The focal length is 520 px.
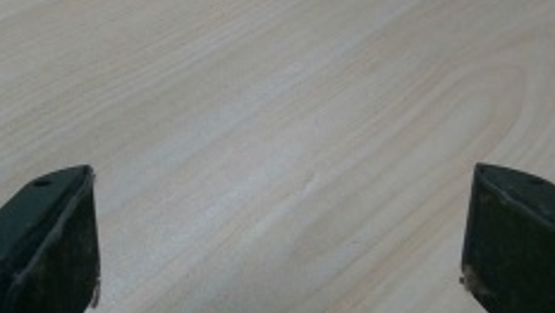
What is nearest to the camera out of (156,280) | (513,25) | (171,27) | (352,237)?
(156,280)

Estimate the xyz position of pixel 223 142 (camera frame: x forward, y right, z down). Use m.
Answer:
(0.161, -0.017, -0.004)

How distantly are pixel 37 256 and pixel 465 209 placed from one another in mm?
135

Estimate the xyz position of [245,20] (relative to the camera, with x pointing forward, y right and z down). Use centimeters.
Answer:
(19.2, -1.2, -5.1)

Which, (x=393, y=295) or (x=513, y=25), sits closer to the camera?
(x=393, y=295)

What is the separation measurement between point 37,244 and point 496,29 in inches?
8.13

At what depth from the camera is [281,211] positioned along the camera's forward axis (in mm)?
152

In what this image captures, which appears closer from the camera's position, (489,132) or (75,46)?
(75,46)

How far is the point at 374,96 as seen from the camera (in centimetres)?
18.5

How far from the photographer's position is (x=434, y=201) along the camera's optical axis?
0.545ft

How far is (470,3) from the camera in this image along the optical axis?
228 millimetres

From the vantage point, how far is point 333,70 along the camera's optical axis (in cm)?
18.8

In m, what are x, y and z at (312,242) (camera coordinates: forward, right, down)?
(0.149, 0.010, 0.024)

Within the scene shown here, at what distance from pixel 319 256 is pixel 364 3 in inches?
4.51

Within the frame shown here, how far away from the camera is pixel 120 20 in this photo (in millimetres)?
179

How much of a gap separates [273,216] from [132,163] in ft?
0.144

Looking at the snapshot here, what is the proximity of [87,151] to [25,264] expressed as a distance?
0.285 ft

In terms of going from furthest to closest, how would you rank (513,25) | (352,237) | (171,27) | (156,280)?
(513,25) → (171,27) → (352,237) → (156,280)

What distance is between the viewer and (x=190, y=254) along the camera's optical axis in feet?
0.454

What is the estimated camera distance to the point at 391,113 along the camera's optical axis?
18.3cm

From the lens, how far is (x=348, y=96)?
183mm

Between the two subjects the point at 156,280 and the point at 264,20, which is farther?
the point at 264,20
